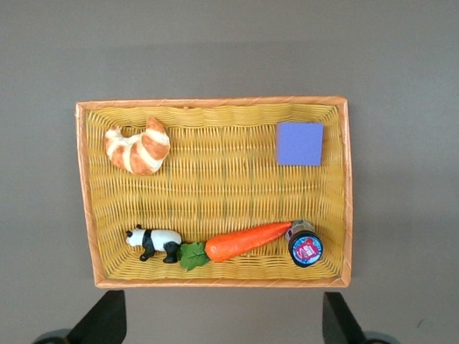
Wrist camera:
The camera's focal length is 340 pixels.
Measure the width of the tray from the image. (Unit: cm)

27.9

What is the real-world size of the tray at its longest in cm?

40.1

